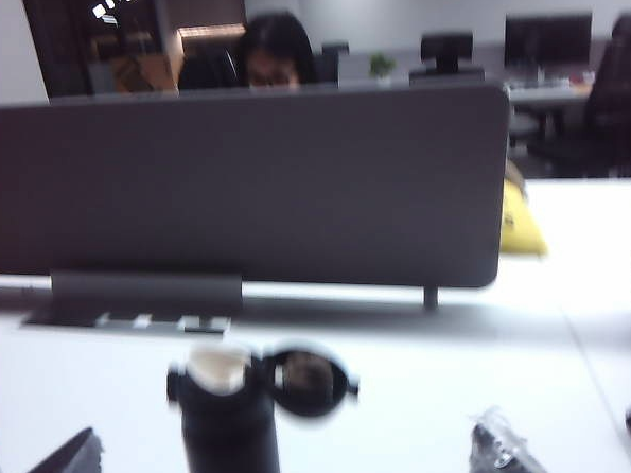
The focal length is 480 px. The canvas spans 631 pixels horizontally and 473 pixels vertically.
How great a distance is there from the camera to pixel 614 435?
0.502m

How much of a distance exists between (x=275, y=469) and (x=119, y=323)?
0.537 meters

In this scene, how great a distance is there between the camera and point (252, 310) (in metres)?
0.811

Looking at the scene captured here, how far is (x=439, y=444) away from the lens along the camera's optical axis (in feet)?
1.677

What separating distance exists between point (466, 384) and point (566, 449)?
0.133 m

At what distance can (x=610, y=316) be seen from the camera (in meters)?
0.711

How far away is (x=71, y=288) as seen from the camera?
0.881m

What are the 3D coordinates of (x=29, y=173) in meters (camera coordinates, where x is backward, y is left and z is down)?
(-0.853, 0.494, -0.109)

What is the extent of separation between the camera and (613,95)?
2.699 meters

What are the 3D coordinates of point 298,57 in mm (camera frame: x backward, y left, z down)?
(-1291, 45, -475)

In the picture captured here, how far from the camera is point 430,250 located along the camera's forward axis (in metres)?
0.740

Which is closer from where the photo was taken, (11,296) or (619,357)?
(619,357)

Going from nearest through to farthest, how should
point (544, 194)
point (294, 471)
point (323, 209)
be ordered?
point (294, 471)
point (323, 209)
point (544, 194)

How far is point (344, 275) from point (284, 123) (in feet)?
0.853

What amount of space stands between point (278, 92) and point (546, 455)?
56.6 centimetres

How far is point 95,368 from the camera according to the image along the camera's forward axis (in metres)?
0.691

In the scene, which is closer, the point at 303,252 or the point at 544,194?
the point at 303,252

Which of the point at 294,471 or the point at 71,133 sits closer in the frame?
the point at 294,471

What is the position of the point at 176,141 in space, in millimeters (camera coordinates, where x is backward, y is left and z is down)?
(-767, 218, -149)

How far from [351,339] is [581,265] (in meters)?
0.475

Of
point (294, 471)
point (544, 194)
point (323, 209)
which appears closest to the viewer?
point (294, 471)

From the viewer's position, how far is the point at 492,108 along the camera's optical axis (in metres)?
0.643

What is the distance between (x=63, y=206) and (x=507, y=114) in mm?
742
